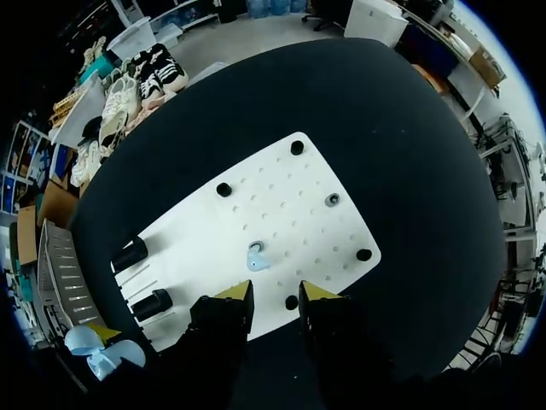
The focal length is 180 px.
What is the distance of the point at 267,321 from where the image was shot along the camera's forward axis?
0.495ft

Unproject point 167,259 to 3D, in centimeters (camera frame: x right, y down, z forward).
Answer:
(-11.5, 4.7, 16.0)

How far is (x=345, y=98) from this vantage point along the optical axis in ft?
0.622

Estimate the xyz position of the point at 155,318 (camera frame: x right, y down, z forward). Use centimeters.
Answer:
(-14.4, 12.3, 15.2)

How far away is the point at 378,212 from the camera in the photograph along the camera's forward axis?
6.68 inches

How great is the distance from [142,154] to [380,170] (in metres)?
0.303

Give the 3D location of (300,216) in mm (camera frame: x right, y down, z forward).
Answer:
(22, 2, 163)

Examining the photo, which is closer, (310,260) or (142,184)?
(310,260)

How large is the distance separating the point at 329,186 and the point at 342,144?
5.7cm

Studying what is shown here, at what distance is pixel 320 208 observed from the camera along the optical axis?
16.3 cm

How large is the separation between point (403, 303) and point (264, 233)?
187 millimetres

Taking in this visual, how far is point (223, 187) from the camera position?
0.158m

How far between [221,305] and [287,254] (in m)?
0.085

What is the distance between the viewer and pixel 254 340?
15.5 cm

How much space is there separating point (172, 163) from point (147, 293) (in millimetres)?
158

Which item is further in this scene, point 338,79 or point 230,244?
point 338,79

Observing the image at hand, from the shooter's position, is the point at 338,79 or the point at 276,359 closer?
the point at 276,359

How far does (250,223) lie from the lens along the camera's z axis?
163 millimetres

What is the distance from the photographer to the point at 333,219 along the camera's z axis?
16.2 cm

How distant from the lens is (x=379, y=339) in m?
0.152

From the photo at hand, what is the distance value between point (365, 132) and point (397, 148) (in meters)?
0.047
